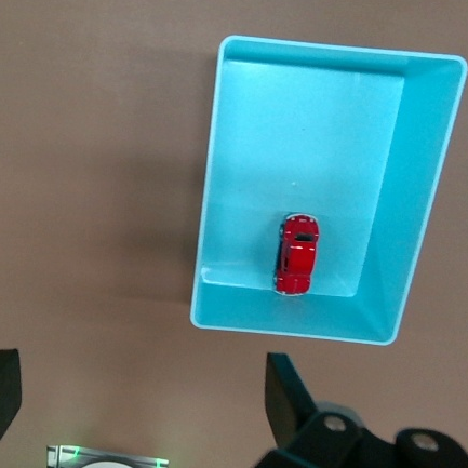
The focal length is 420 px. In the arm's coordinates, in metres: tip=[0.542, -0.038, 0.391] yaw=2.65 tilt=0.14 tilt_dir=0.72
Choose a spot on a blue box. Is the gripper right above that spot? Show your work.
Blue box: pixel (433, 182)
Going straight down, the gripper lands at: (177, 183)
Gap right in the image ~ 0.267 m
Gap up in the image ~ 0.020 m
Image right, in the arm's axes = (cos(yaw), sin(yaw)) = (cos(2.65), sin(2.65)) = (-0.882, 0.472)
Image up, in the arm's axes = (-sin(yaw), cos(yaw)) = (-0.472, -0.882)
Move = gap right * image right + gap up * image up = 0.267 * (-0.882, 0.472) + 0.020 * (-0.472, -0.882) = (-0.245, 0.108) m
Target = tip + move = (0.542, -0.038) + (-0.245, 0.108) = (0.297, 0.070) m
Distance to move = sqrt((-0.245)**2 + 0.108**2) = 0.268 m
Lined up (within 0.02 m)? 0.268 >= 0.02, so no
